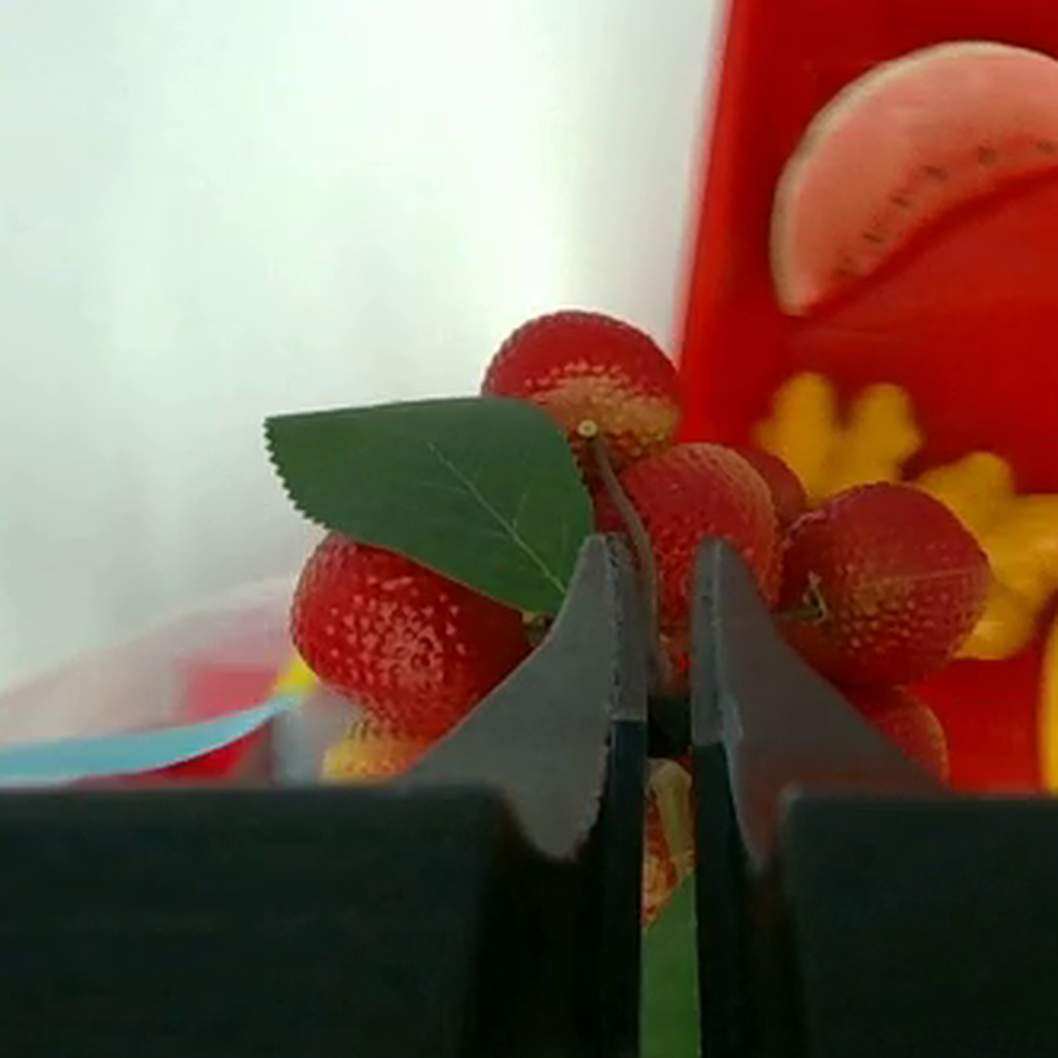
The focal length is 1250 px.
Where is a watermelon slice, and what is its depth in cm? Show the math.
Pixel: (928, 154)
Endpoints: (873, 72), (951, 211)
Apparent size = sqrt((951 - 873)^2 + (211 - 72)^2) = 159 px
True size: about 6.4 cm
Distance = focal length * true size / apparent size = 1250 * 6.4 / 159 = 50.3 cm
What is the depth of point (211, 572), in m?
0.533
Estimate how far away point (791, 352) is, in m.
0.506
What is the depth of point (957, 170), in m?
0.493
